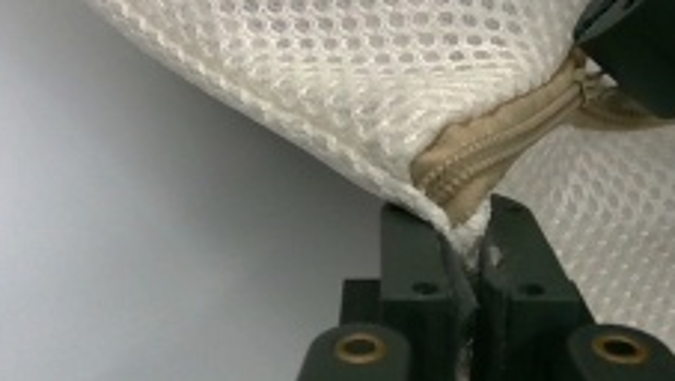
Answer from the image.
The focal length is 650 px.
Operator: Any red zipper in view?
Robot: no
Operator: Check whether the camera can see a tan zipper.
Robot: yes
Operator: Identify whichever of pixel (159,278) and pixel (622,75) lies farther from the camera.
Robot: pixel (159,278)
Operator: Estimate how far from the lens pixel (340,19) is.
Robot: 0.102 metres
